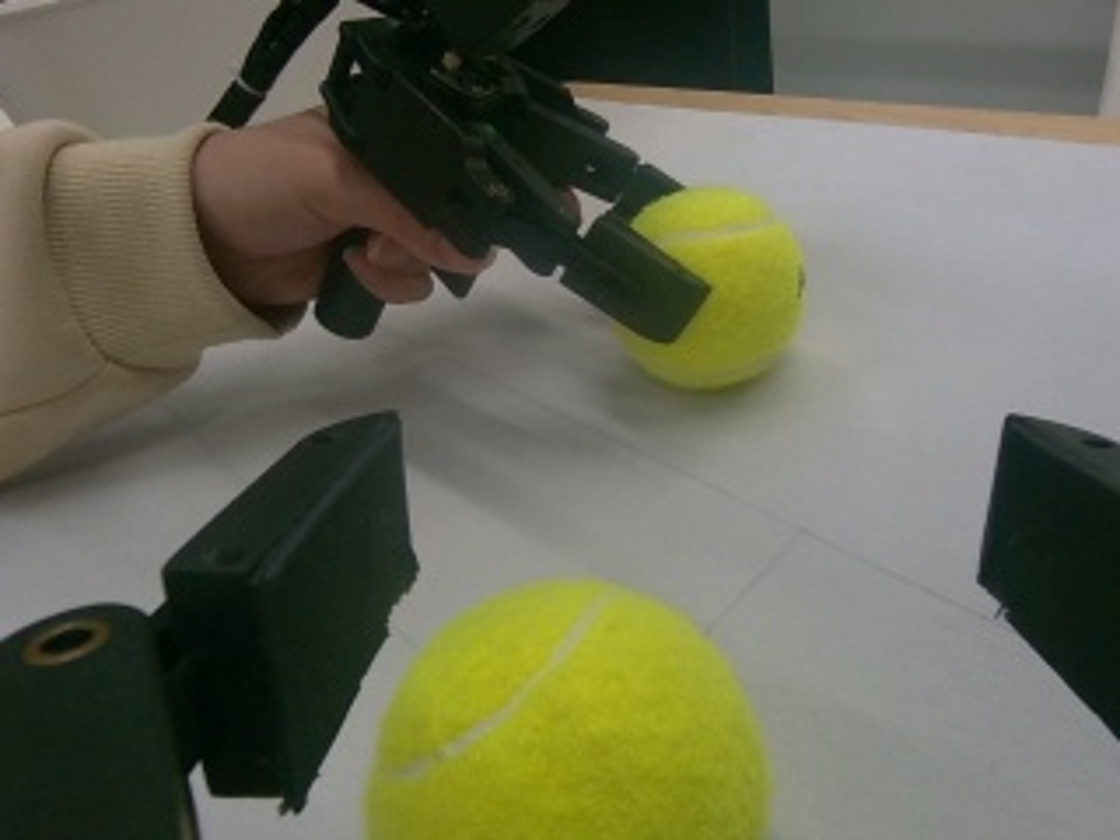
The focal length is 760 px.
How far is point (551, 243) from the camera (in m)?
0.210
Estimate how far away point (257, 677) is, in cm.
6.6
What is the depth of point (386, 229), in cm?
24.3
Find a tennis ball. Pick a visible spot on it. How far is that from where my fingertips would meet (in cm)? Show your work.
Where the fingertips would meet: pixel (684, 477), depth ≈ 11.2 cm
Tennis ball: pixel (568, 729), depth ≈ 10.5 cm
Ahead = object depth - fingertip depth = 10.5 - 11.2 = -0.7 cm
Right of the fingertips ≈ -1.7 cm
Down from the fingertips ≈ 3.4 cm
Distance = sqrt(ahead^2 + right^2 + down^2) = sqrt((-0.7)^2 + (-1.7)^2 + 3.4^2) = 3.9 cm
